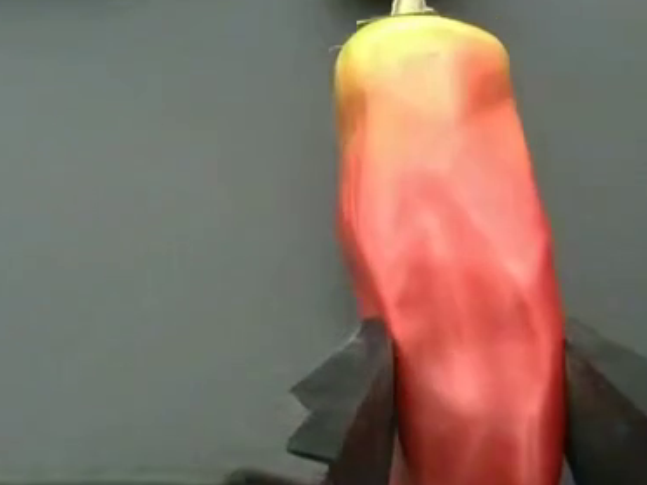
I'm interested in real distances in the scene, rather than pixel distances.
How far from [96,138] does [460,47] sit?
10.5cm

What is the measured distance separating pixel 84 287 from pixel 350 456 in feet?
0.325

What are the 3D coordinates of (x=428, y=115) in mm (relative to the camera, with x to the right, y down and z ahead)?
(19, -22, 98)

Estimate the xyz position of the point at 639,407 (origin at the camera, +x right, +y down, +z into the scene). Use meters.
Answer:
(0.038, 0.020, 0.063)

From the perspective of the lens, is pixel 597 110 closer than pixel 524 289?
No

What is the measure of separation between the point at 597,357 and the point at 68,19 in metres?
0.174

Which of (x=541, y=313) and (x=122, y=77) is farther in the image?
(x=122, y=77)

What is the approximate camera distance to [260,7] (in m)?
0.178

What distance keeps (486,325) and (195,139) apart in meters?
0.103

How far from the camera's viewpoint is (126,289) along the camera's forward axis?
14.4 cm

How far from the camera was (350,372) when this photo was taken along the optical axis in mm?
82

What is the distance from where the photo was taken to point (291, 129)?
160 mm

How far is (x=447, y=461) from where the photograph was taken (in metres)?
0.086

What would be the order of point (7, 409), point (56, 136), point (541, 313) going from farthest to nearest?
point (56, 136) > point (7, 409) > point (541, 313)

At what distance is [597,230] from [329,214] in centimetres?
7.1

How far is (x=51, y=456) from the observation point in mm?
130

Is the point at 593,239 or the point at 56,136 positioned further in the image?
the point at 56,136

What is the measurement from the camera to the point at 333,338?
5.31 inches

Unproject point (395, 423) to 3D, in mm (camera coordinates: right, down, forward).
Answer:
(12, 30, 93)

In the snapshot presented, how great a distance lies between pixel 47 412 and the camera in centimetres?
13.4

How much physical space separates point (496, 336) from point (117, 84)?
13.2 centimetres

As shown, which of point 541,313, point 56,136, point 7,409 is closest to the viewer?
point 541,313

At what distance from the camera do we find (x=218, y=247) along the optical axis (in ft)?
0.482
